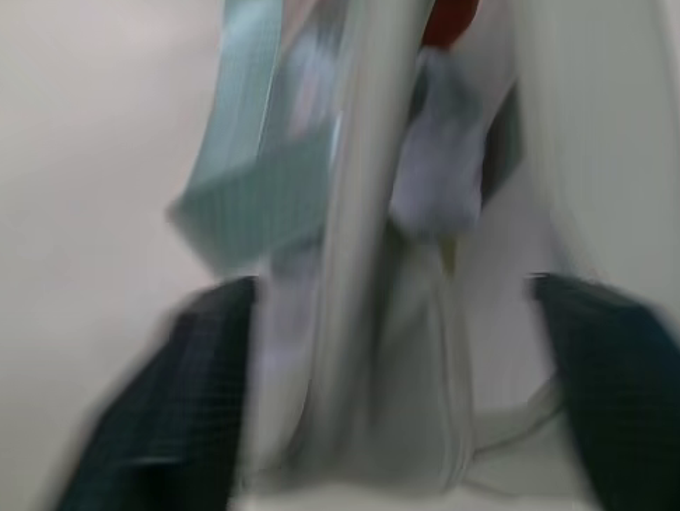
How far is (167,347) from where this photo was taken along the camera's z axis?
7.6 centimetres

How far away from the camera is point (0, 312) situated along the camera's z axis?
0.223 m

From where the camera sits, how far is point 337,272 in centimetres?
10.3

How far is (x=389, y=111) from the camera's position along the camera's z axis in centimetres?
9.9

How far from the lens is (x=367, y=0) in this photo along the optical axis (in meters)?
0.100

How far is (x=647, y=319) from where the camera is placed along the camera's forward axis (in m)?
0.078

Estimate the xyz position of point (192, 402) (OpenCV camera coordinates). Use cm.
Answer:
(-1.7, 1.7, 6.5)

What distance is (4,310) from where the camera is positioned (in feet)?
0.734

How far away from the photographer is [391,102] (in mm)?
99

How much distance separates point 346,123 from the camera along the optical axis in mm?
98
